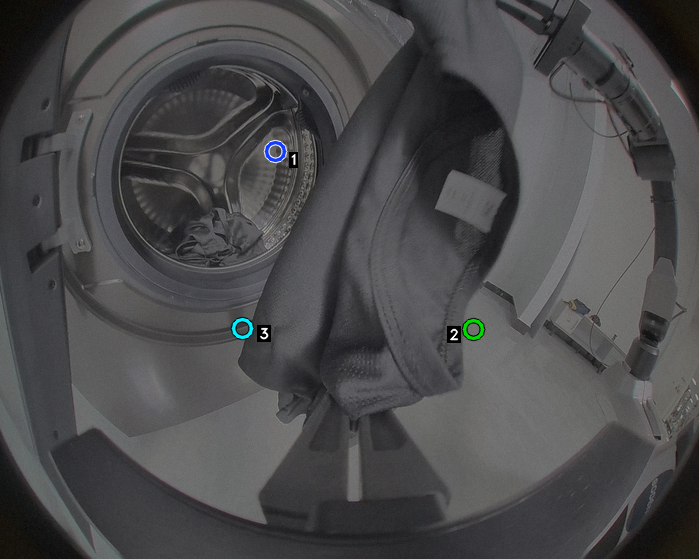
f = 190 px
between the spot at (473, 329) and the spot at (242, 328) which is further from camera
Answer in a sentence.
The spot at (473, 329) sits farther back.

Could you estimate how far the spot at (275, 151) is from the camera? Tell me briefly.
Close to 435 mm.

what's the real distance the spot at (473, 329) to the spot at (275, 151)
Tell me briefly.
Roughly 1363 mm in a straight line.

